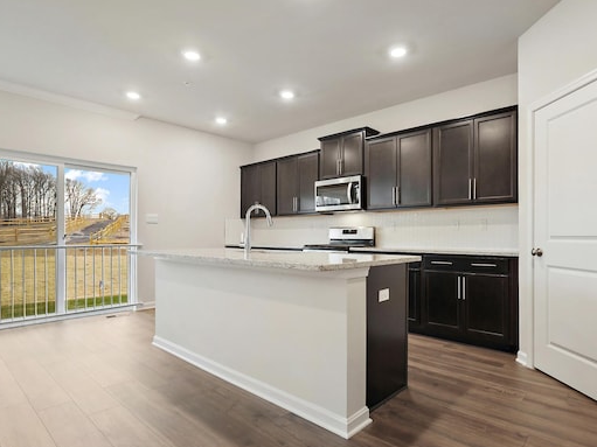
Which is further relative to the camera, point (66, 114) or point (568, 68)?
point (66, 114)

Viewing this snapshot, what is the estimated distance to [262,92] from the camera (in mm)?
4228

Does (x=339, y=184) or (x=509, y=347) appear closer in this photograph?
(x=509, y=347)

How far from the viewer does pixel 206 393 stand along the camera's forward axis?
234 cm

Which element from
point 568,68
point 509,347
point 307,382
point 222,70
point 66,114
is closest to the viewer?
point 307,382

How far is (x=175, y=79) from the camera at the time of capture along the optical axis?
3.87 metres

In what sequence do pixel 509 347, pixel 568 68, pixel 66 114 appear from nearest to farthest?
1. pixel 568 68
2. pixel 509 347
3. pixel 66 114

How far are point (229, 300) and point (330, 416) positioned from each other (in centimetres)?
109

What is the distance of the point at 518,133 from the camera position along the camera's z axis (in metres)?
3.09

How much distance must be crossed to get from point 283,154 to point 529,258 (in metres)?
4.37

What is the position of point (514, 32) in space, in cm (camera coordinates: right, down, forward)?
(184, -162, 289)

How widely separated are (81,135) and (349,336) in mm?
4470

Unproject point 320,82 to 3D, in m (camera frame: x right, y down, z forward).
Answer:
(0.26, -1.60, 3.92)

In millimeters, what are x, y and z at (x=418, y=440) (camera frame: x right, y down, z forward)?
(632, 1139, 1771)

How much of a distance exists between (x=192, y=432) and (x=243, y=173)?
5.04 meters

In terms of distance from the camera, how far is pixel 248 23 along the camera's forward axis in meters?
2.84

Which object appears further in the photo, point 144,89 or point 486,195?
point 144,89

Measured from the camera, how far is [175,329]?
10.4 feet

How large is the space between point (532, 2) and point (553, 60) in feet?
1.48

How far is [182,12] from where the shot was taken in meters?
2.70

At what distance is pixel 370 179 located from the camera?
177 inches

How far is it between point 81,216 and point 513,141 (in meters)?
5.21

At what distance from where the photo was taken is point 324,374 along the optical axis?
197 cm
